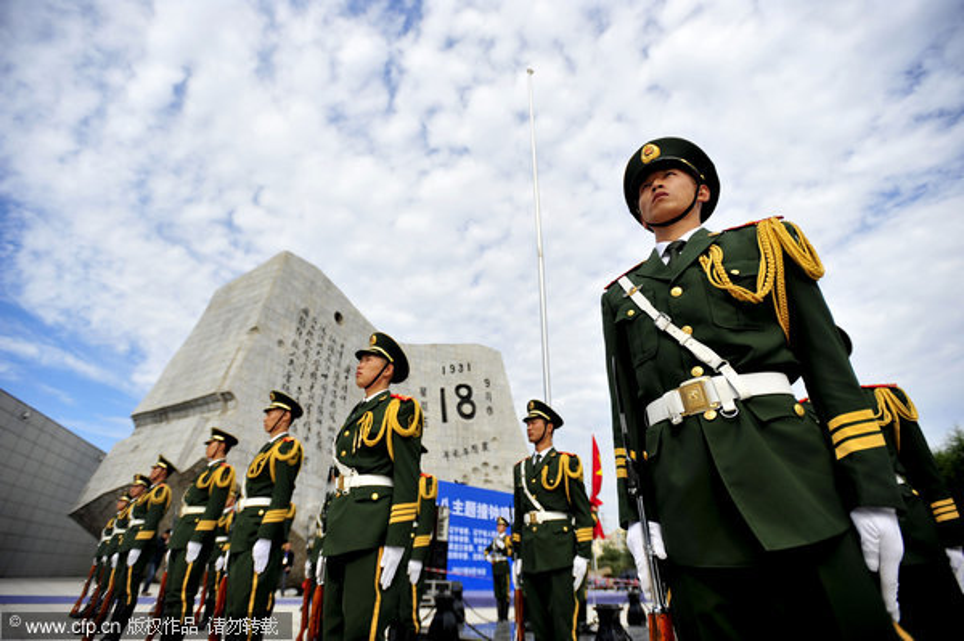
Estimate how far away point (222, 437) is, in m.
4.39
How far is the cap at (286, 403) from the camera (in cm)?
342.7
